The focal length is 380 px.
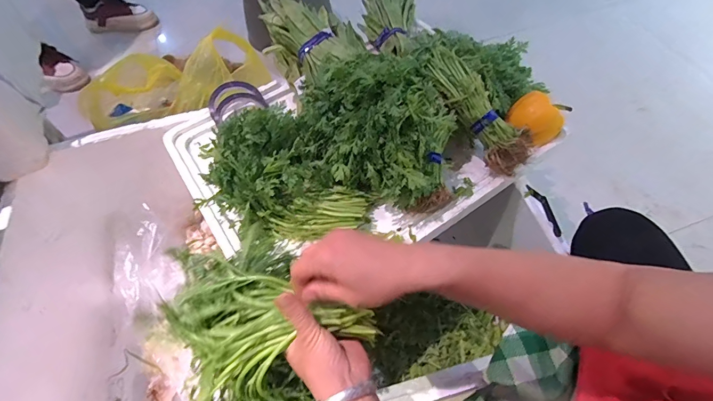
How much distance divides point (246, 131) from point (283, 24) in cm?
24.0

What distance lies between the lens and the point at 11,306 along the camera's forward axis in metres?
0.62

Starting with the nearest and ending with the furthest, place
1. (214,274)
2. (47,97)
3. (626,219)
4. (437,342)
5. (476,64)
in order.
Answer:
(214,274)
(626,219)
(476,64)
(437,342)
(47,97)

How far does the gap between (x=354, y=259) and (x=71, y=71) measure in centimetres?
131.0

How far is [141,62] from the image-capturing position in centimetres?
89.9

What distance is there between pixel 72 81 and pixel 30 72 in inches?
19.87

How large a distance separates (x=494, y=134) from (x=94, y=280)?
2.712 feet

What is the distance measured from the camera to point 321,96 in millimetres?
554

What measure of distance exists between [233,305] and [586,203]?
872mm

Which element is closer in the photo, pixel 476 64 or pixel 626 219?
pixel 626 219

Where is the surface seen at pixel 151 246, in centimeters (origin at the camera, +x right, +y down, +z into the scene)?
(-43.2, 9.7, 80.5)

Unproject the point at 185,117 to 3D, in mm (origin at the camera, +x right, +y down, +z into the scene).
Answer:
(-338, -165, 757)

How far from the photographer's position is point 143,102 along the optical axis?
98.9cm

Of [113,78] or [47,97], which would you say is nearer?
[113,78]

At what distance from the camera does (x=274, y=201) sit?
21.68 inches

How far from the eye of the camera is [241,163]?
51.1 cm

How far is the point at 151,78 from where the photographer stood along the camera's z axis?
2.911 feet

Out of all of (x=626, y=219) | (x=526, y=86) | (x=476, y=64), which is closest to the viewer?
(x=626, y=219)

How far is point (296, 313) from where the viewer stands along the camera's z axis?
1.096ft

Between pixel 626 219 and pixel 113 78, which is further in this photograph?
pixel 113 78

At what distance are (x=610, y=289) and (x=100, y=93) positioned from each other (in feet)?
3.27

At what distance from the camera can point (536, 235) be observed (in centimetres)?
58.8

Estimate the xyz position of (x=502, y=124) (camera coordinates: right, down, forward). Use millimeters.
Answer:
(211, -110, 555)
